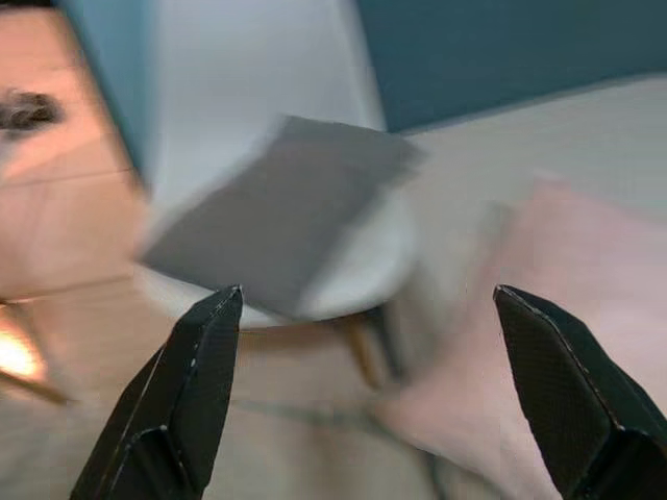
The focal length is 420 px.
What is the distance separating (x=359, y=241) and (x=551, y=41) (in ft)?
2.024

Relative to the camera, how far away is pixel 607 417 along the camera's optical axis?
0.068 m

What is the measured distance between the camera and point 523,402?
97mm

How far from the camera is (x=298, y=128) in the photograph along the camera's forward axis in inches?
29.67

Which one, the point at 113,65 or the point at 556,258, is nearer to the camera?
the point at 556,258

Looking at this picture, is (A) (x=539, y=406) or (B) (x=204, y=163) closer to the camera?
(A) (x=539, y=406)

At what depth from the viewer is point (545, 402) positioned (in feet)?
0.286

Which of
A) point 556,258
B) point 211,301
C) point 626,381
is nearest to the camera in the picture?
point 626,381

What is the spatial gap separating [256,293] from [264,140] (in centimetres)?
32.3

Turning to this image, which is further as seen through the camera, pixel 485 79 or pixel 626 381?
pixel 485 79

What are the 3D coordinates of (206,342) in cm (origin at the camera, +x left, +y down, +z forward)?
(2.5, 1.9, 8.4)

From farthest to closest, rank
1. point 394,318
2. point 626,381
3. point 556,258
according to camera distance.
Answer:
point 394,318
point 556,258
point 626,381

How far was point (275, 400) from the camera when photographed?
953mm

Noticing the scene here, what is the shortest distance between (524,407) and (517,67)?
0.975m

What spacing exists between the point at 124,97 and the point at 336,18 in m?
0.426

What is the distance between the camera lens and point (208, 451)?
0.269 ft

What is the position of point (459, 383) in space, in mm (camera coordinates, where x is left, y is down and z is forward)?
(-121, 132, 408)

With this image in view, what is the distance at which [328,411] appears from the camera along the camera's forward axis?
3.054 feet

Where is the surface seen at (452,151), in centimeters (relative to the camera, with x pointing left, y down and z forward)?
(-24.0, -18.8, 85.4)

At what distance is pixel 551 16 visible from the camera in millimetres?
850

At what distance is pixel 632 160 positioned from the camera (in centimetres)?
81.7

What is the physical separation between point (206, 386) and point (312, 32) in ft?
2.591
